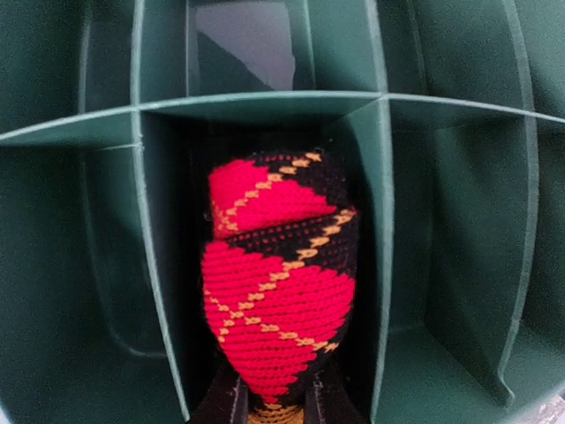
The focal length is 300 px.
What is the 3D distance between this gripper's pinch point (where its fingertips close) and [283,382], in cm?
3.4

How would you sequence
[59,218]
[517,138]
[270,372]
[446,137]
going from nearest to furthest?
[270,372] < [517,138] < [59,218] < [446,137]

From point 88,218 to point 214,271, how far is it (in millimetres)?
92

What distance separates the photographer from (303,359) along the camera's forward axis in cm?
6.2

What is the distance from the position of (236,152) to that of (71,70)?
0.090 metres

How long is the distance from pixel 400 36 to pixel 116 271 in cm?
18.1

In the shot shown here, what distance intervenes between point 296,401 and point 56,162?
0.123m

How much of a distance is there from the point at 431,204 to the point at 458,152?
1.28 inches

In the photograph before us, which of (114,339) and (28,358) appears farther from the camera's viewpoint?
(114,339)

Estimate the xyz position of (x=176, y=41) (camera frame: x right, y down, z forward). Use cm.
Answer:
(-3.7, -6.3, 9.7)

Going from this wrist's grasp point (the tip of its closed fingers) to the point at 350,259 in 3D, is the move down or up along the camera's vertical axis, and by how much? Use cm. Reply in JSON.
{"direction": "up", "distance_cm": 4.1}

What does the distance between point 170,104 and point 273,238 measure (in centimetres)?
3.7

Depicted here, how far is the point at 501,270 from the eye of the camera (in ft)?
0.311

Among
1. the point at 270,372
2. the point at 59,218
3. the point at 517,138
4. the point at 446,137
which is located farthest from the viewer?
the point at 446,137

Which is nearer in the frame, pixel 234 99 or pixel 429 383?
pixel 234 99

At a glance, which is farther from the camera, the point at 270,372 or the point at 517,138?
the point at 517,138

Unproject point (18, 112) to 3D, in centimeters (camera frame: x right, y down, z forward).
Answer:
(-9.3, -3.6, 7.9)

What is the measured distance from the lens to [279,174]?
0.068 meters

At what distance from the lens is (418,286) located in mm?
146

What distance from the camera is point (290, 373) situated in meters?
0.062

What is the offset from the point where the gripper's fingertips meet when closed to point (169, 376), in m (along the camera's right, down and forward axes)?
(-0.050, 0.025, 0.028)

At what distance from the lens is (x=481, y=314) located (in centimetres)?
10.5

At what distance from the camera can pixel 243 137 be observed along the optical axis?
12.2cm

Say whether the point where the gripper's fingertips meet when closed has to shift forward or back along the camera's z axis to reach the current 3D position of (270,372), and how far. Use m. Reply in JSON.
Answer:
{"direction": "back", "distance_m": 0.032}

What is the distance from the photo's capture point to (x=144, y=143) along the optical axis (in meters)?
0.063

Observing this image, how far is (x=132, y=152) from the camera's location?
12.2cm

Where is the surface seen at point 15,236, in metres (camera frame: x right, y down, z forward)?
(-0.089, 0.008, 0.078)
